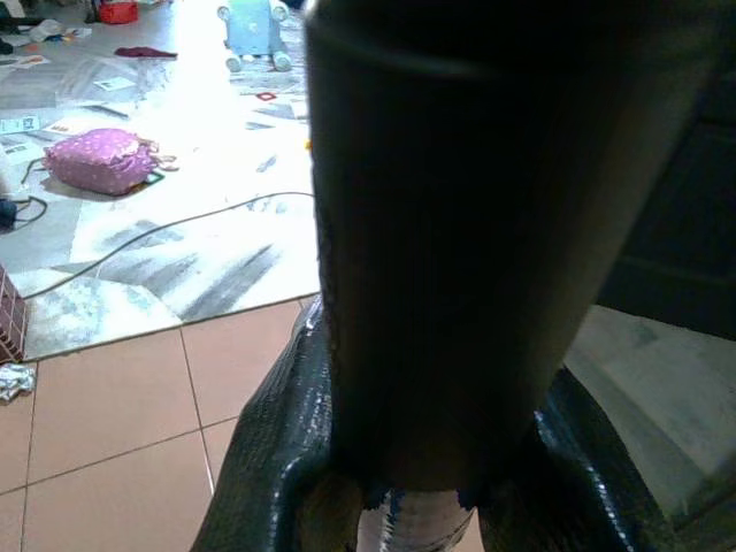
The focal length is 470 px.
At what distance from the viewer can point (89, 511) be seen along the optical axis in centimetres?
78.8

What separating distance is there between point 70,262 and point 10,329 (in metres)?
0.28

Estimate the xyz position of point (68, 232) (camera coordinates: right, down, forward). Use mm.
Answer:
(-834, -94, 1281)

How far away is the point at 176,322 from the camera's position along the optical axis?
1.08m

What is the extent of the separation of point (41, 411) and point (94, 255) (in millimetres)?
456

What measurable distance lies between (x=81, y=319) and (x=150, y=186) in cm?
55.4

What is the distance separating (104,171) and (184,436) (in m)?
0.87

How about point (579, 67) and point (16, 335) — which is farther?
point (16, 335)

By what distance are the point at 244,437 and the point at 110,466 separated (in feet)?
3.16

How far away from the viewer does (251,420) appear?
6.2 centimetres

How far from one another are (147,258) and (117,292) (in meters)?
0.13

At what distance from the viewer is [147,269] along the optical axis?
47.34 inches

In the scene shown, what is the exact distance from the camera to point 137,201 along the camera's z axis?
1407 millimetres

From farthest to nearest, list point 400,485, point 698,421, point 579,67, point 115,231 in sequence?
point 115,231 → point 698,421 → point 400,485 → point 579,67

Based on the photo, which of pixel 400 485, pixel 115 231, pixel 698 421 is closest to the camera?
pixel 400 485

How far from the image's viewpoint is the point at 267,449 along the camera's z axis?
57 mm

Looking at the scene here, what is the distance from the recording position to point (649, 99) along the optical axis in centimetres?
4.7

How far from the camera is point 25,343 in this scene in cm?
100.4

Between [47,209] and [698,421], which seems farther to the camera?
[47,209]

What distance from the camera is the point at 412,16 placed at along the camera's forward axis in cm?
4.7

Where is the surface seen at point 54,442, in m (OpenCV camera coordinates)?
(-0.587, 0.326, 0.861)

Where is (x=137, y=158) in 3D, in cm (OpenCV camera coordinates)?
(-71.3, -33.4, 142.0)

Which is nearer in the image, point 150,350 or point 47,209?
point 150,350
